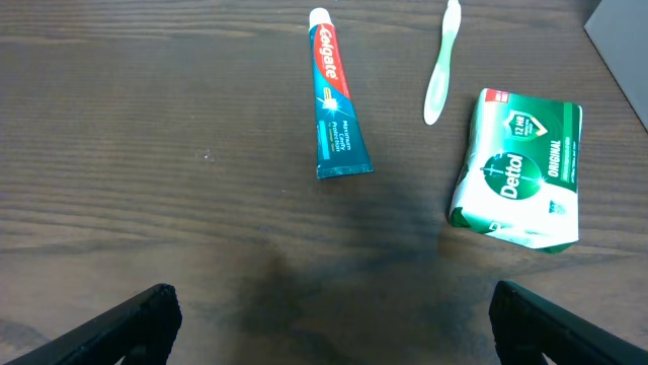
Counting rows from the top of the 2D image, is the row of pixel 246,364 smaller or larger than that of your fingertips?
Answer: Larger.
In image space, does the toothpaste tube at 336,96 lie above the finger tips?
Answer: Yes.
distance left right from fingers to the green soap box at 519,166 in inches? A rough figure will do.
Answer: 4 inches right.
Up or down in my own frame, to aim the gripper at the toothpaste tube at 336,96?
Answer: Up.
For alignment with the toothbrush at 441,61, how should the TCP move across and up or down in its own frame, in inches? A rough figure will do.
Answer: 3 inches right, 2 inches up.
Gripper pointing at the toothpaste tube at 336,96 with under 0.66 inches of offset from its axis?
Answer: No.
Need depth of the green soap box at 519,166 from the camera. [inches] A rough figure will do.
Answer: About 7 inches.
